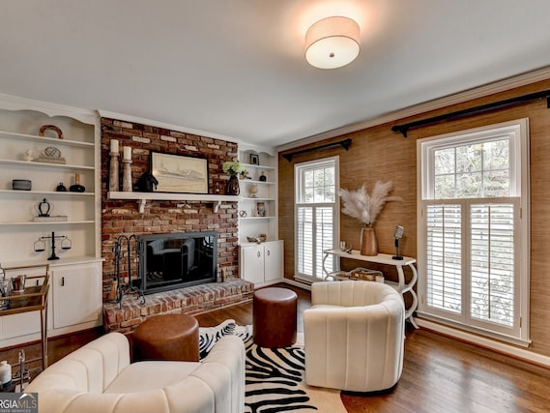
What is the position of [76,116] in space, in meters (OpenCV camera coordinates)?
(-2.30, -1.05, 3.22)

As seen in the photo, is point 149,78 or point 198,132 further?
point 198,132

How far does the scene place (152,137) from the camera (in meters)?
3.72

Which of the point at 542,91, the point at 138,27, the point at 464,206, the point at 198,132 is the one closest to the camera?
the point at 138,27

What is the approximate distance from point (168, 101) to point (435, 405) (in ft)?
11.8

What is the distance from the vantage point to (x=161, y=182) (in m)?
3.76

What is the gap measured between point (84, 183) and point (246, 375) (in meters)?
3.01

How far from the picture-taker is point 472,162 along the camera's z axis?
2.71 metres

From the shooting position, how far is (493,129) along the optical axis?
2.52 metres

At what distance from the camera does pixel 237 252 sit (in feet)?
14.8

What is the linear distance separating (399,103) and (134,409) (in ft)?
11.0

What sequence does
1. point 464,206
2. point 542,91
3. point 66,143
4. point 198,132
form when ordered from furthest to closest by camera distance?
point 198,132 → point 66,143 → point 464,206 → point 542,91

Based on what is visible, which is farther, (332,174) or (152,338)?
(332,174)

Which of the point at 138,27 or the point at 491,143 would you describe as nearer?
the point at 138,27

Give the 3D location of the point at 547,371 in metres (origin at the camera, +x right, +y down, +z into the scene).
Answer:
(2.31, 1.40, 2.17)

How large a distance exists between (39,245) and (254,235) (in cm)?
303

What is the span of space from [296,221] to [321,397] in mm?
3044

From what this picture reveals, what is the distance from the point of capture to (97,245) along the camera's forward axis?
11.0 ft

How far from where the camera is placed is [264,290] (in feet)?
9.65

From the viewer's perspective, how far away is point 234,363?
135 cm

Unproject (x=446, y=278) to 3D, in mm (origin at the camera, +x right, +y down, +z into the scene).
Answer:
(1876, 779, 2849)

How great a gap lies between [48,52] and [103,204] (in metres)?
1.79

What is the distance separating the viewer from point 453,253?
9.15ft
